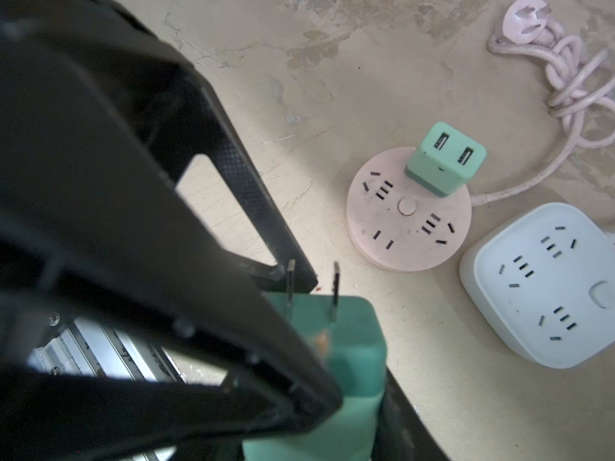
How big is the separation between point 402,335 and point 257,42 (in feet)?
1.078

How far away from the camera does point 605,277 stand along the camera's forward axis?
189 mm

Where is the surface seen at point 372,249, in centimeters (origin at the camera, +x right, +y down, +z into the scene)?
(5.4, 1.5, 21.5)

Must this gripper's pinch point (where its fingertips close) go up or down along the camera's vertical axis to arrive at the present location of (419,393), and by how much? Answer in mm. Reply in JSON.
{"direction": "down", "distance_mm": 79}

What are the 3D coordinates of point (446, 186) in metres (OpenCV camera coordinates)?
(0.103, -0.030, 0.192)

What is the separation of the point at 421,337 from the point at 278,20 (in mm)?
348

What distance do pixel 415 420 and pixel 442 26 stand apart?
338 mm

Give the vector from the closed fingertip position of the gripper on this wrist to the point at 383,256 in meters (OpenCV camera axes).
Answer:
(0.063, -0.029, 0.118)

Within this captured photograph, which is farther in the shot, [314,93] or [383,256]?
[314,93]

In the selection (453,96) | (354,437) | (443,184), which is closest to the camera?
(354,437)

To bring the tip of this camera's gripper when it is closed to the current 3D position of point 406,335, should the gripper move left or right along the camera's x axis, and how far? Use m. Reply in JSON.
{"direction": "right", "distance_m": 0.087}

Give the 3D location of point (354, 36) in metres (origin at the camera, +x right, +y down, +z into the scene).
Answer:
(0.052, -0.198, 0.281)

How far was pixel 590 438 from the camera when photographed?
200mm

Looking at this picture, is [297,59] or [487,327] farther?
[297,59]

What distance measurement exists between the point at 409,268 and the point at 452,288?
0.175ft

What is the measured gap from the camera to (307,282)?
0.332 ft

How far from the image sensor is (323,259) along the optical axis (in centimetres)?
24.8

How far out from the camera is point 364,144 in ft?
0.856

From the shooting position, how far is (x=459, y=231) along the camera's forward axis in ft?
0.684

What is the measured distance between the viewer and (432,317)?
0.228m

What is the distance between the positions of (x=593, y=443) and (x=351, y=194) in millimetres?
257

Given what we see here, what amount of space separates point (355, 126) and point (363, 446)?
0.818ft

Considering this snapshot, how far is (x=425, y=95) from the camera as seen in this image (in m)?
0.260

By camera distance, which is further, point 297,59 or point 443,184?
point 297,59

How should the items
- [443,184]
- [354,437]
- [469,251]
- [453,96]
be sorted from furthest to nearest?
1. [453,96]
2. [469,251]
3. [443,184]
4. [354,437]

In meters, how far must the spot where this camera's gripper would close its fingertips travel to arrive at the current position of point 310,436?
0.023

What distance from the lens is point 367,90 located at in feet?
0.884
